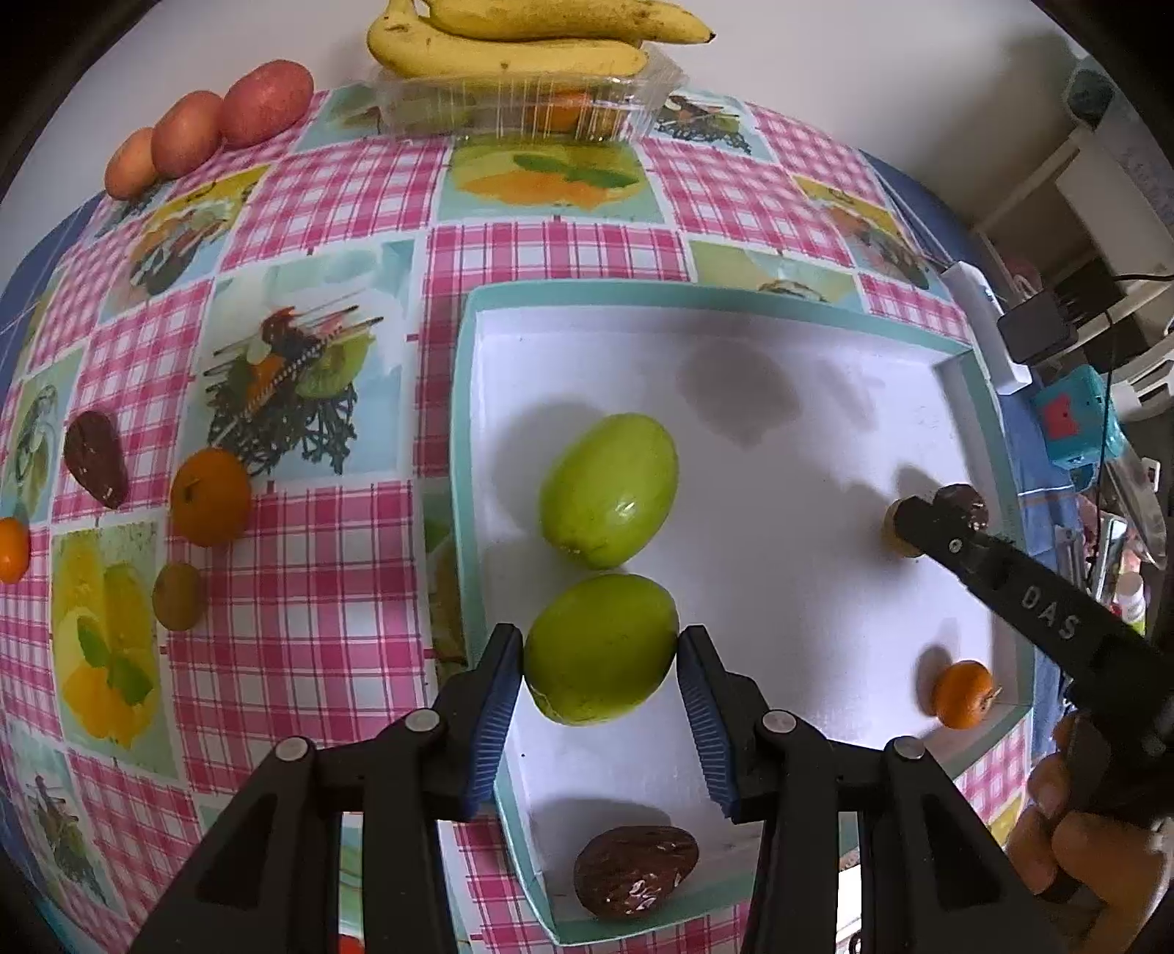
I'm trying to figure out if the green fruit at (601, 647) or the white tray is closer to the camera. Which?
the green fruit
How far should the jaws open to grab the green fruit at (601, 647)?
4.3 centimeters
